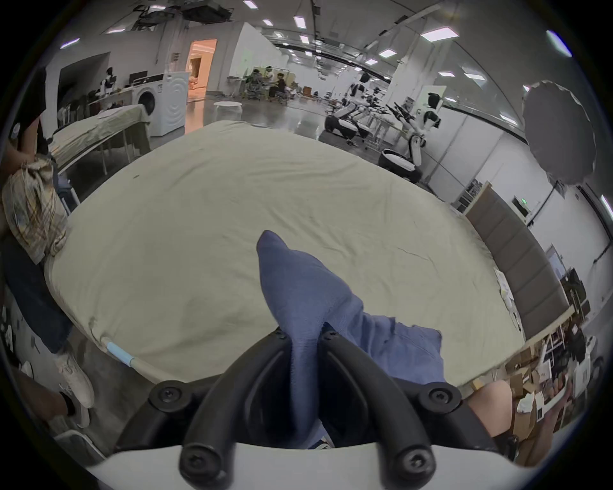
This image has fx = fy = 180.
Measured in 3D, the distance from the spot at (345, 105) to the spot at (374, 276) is 416 centimeters.
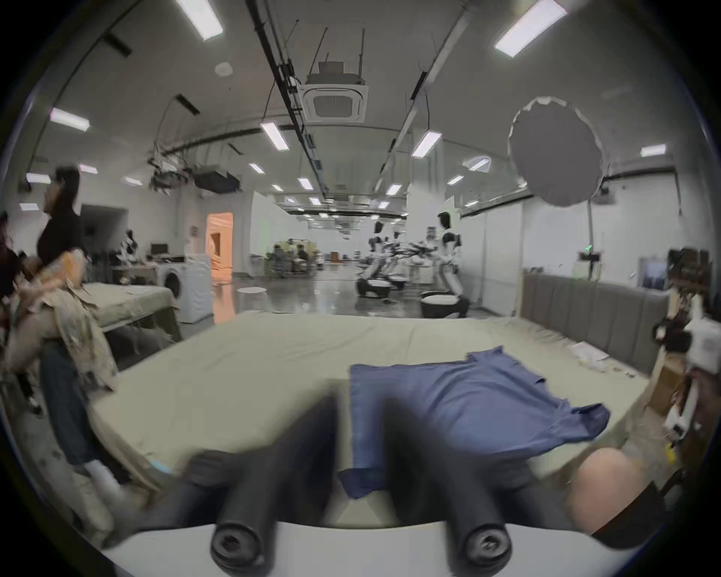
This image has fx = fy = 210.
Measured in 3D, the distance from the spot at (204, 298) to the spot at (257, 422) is 272 centimeters.
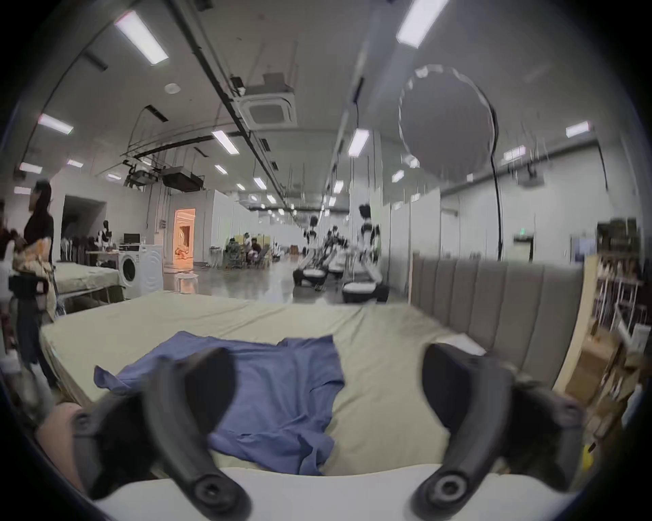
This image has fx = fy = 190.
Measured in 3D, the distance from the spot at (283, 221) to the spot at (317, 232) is 487 centimeters.
